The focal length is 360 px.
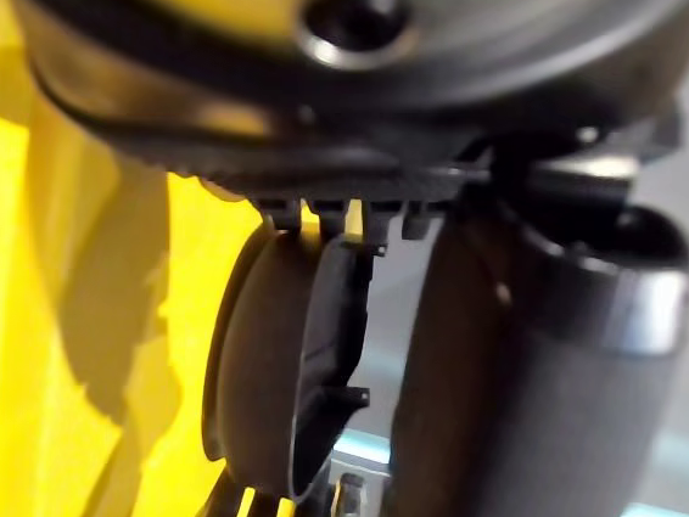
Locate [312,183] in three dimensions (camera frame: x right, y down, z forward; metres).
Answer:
(-0.006, -0.014, 0.067)

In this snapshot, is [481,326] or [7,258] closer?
[481,326]

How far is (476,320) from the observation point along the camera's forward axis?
5.5 centimetres

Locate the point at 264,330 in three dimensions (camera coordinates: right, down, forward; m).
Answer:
(-0.034, 0.031, 0.156)

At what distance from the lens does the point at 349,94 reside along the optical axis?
4.9cm

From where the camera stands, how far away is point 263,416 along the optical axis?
0.155 m

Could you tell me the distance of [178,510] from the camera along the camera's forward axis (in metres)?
0.164

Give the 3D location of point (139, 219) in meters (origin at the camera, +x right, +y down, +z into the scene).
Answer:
(-0.058, -0.011, 0.106)

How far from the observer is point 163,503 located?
0.153 meters

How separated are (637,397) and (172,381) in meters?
0.143

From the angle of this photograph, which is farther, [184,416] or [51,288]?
[184,416]

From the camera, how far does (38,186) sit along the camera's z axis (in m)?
0.077

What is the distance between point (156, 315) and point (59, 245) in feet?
0.144

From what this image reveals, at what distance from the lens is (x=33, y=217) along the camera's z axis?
0.256 ft

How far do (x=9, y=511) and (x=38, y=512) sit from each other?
10 mm

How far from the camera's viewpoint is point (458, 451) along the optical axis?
0.189ft

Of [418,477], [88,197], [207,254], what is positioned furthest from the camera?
[207,254]

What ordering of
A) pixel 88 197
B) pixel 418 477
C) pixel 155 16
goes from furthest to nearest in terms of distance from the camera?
pixel 88 197 > pixel 418 477 > pixel 155 16

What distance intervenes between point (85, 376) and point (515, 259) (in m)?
0.112

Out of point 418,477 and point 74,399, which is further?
point 74,399

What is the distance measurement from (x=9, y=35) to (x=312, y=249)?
114 mm

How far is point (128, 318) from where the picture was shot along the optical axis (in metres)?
0.111

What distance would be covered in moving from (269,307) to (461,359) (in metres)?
0.112
